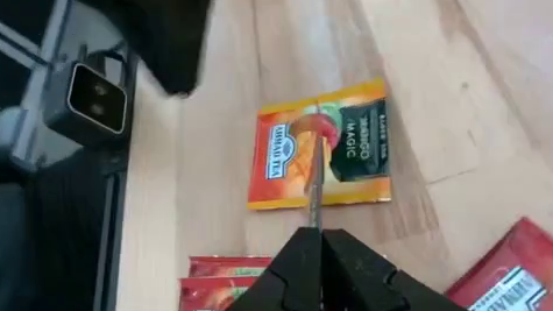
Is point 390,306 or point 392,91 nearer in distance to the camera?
point 390,306

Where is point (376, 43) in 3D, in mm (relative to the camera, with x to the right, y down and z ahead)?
(57, -64, 218)

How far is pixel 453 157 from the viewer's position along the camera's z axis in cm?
16.9

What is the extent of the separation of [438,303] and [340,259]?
2.4cm

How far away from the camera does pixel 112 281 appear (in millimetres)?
232

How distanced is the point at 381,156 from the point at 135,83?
22.0 cm

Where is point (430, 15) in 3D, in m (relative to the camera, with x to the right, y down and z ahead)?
(0.085, -0.077, 0.210)

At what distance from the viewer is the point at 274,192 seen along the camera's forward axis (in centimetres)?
20.3

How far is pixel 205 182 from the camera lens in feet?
0.759

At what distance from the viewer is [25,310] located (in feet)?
1.648

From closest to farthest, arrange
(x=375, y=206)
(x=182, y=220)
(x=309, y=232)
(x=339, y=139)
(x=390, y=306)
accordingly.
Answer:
(x=390, y=306) < (x=309, y=232) < (x=375, y=206) < (x=339, y=139) < (x=182, y=220)

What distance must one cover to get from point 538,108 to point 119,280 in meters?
0.240

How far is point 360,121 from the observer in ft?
0.650

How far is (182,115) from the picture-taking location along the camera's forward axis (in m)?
0.269

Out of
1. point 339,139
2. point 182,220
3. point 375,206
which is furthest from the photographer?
point 182,220

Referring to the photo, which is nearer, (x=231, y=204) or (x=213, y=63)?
(x=231, y=204)

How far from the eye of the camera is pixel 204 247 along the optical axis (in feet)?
0.689

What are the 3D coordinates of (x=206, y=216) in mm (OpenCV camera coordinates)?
(-41, 35, 219)

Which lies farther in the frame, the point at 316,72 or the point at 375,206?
the point at 316,72

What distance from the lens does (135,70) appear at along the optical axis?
32.2cm

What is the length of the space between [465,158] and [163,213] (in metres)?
0.173

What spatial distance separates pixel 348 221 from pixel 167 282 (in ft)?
0.357

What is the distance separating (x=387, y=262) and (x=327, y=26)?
0.638 ft
